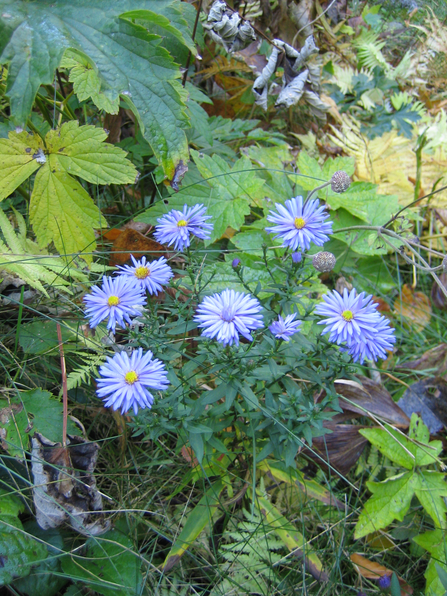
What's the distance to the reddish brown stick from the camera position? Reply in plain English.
The reddish brown stick has a depth from the camera of 13.9 in.
